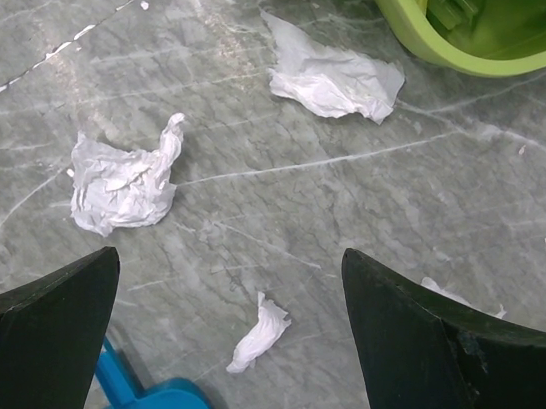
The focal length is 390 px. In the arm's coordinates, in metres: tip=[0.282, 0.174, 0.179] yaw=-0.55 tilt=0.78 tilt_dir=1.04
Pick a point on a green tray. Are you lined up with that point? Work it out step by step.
Green tray: pixel (511, 40)
Going straight down, the gripper lands at: (242, 214)
Error right in the picture ≈ 0.199 m
Error up in the picture ≈ 0.130 m
Picture right, in the arm's axes = (cos(yaw), sin(yaw)) = (cos(-0.55), sin(-0.55)) = (0.853, -0.523)
Picture up, in the arm's axes = (-sin(yaw), cos(yaw)) = (0.523, 0.853)
Move = error right × picture right + error up × picture up = 0.199 × (0.853, -0.523) + 0.130 × (0.523, 0.853) = (0.238, 0.007) m
New position = tip + move = (0.282, 0.174) + (0.238, 0.007) = (0.520, 0.181) m
Length of the move = √(0.238² + 0.007²) = 0.238 m
Lined up (within 0.02 m)? 0.238 ≥ 0.02, so no
